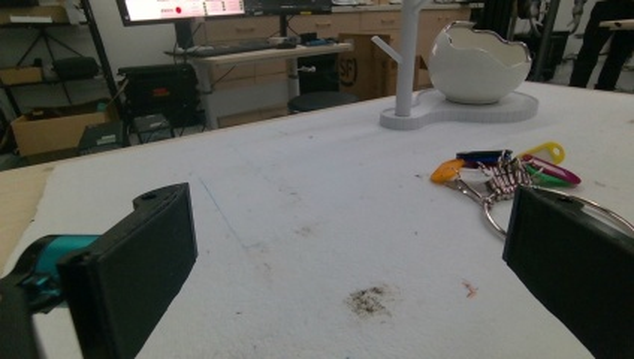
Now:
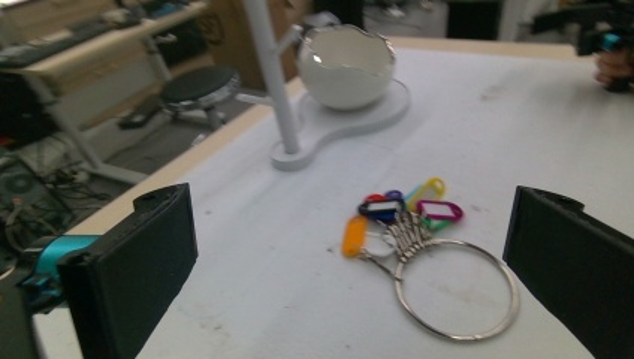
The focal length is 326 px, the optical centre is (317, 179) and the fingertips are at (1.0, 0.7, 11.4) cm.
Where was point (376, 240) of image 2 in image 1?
[471, 173]
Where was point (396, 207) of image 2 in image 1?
[502, 152]
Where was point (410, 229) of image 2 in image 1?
[512, 173]
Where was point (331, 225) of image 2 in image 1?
[424, 163]
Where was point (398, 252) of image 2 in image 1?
[493, 185]
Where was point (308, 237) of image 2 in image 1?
[399, 165]
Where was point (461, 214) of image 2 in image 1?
[578, 182]
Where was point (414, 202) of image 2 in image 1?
[524, 154]
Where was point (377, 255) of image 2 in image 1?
[469, 181]
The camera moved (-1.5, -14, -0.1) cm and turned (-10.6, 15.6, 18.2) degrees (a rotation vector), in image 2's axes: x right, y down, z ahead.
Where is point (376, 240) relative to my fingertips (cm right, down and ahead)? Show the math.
Same point in image 1: (471, 173)
Lens distortion: small
With the camera's turn undone = (471, 173) rotated by (10.6, -15.6, -18.2) degrees = (359, 83)
Shift in y = 83 − 240 = -157 px
Pixels from centre = 83 − 179 = -96 px
Depth = (focal length × move down − pixels from centre × move ahead) ÷ shift = (326 × (-14) − (-96) × (-0.1)) ÷ (-157) = (-4564 − 9.6) ÷ (-157) = -4573.6 ÷ (-157) = 29.1 cm
Right of the camera = (x − centre x) × depth ÷ focal length = (376 − 317) × 29.1 ÷ 326 = 5.3 cm
Down from the camera = (y − centre y) × depth ÷ focal length = (240 − 179) × 29.1 ÷ 326 = 5.4 cm
Offset = (right, down, depth) − fingertips = (5.3, 5.4, 29.1) − (1.0, 0.7, 11.4) = (4.3, 4.7, 17.7) cm
Between the fingers? no
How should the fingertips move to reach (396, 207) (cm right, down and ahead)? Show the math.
Same point in image 1: (502, 152)
Lens distortion: small
With the camera's turn undone = (502, 152) rotated by (10.6, -15.6, -18.2) degrees = (380, 56)
Shift in y = 56 − 207 = -151 px
Pixels from centre = 56 − 179 = -123 px
Depth = (focal length × move down − pixels from centre × move ahead) ÷ shift = (326 × (-14) − (-123) × (-0.1)) ÷ (-151) = (-4564 − 12.3) ÷ (-151) = -4576.3 ÷ (-151) = 30.3 cm
Right of the camera = (x − centre x) × depth ÷ focal length = (396 − 317) × 30.3 ÷ 326 = 7.3 cm
Down from the camera = (y − centre y) × depth ÷ focal length = (207 − 179) × 30.3 ÷ 326 = 2.6 cm
Offset = (right, down, depth) − fingertips = (7.3, 2.6, 30.3) − (1.0, 0.7, 11.4) = (6.3, 1.9, 18.9) cm
Between the fingers? no
